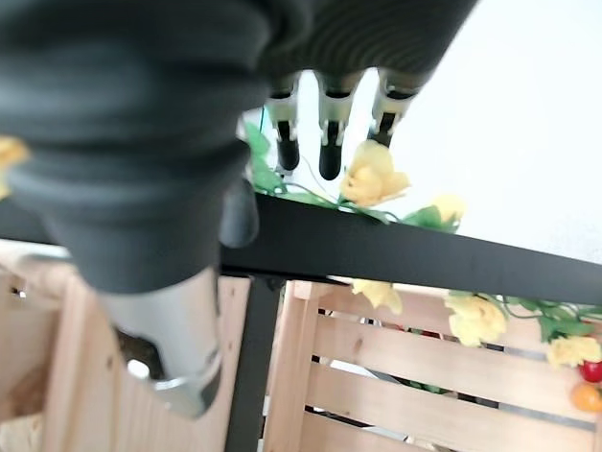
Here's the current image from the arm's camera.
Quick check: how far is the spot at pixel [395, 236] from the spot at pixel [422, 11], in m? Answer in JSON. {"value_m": 0.107}
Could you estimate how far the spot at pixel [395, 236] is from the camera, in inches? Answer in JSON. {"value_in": 6.2}
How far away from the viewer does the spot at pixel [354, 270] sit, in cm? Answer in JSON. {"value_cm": 15.2}
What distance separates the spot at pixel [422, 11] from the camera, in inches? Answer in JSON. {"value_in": 2.7}
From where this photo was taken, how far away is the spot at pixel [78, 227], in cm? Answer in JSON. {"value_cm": 5.0}
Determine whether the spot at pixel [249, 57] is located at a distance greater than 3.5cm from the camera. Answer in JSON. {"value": true}
